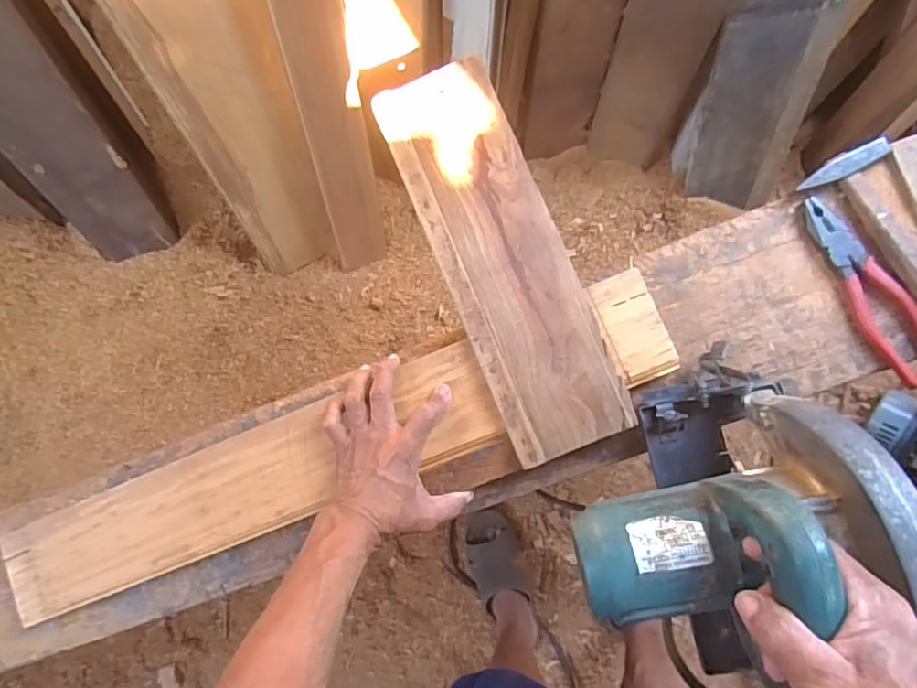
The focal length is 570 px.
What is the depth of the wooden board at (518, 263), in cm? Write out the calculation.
Edges: (426, 73), (581, 447)
Actual span ≈ 39.6 cm
Span in the image = √((581 - 426)² + (447 - 73)²) = 405 px
Distance = focal length · actual span / span in the image = 570 · 39.6 / 405 = 55.7 cm
